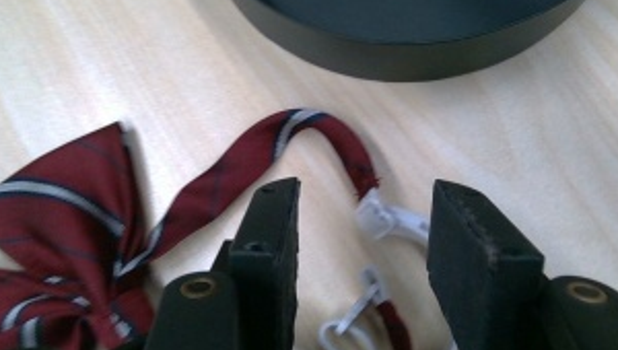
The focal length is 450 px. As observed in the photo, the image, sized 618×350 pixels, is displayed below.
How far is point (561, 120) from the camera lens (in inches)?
5.68

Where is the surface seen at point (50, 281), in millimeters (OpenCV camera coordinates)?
(-82, 34, 142)

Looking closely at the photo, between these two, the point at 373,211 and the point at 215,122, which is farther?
the point at 215,122

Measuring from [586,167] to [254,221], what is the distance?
0.12 metres

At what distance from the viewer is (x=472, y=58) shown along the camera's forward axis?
0.14 m

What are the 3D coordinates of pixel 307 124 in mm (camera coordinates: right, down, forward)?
(0, -17, 149)

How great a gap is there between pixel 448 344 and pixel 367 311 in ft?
0.09

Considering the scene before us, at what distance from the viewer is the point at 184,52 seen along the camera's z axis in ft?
0.54

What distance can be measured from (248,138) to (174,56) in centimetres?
4.6

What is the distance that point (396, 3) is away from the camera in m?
0.15

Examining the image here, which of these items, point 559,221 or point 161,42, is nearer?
point 559,221

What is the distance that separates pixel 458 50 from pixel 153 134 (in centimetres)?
10.5

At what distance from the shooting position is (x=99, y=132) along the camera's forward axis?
0.512 feet

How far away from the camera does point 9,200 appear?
14.9 centimetres

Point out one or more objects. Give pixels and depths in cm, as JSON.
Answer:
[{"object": "white plastic clasp", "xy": [390, 219], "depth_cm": 13.7}]

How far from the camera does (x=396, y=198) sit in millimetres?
147

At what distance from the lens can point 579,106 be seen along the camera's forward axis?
0.474 ft

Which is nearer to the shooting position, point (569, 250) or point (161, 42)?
point (569, 250)
